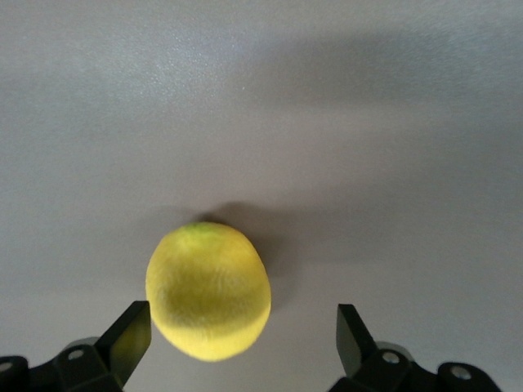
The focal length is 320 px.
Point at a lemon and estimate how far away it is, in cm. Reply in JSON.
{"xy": [207, 289], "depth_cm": 15.6}
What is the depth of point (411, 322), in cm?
22.7
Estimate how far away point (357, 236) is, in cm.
20.3
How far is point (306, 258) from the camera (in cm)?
21.1
